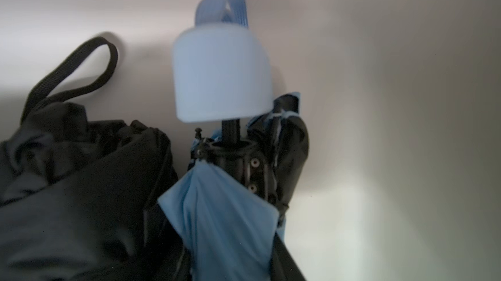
Please state the horizontal and vertical adjustment that aligns the gripper's axis with the blue umbrella at (x=217, y=222). Use cm. Leave out the unit. Positive means left and down. (+0.3, -2.8)
